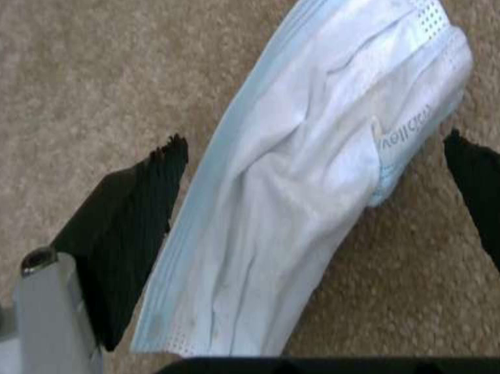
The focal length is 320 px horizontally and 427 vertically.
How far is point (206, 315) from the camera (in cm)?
12.1
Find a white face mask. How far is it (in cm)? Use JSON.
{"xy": [304, 190], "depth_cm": 11.8}
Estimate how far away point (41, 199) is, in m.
0.156
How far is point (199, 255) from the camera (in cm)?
12.7
